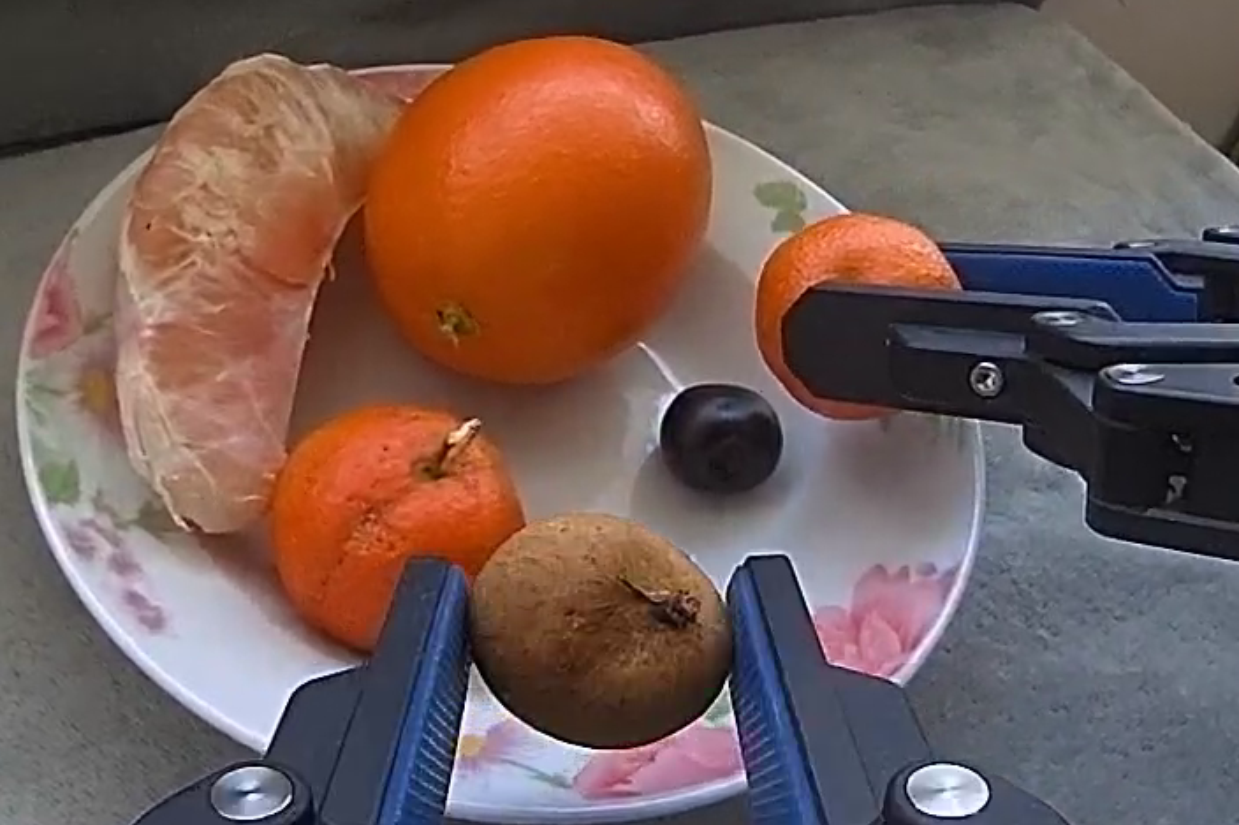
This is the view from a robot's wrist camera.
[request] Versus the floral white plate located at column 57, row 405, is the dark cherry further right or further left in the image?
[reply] right
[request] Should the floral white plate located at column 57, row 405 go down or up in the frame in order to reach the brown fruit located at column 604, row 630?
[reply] down
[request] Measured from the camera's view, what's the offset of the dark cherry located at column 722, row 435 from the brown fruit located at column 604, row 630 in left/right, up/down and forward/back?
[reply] 0.9 inches to the right, 0.4 inches up, 3.7 inches forward
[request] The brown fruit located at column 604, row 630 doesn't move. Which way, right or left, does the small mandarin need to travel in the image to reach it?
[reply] right
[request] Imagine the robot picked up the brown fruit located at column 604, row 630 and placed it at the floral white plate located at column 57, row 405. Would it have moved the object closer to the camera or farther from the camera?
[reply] farther
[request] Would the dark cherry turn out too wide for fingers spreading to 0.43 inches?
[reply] yes
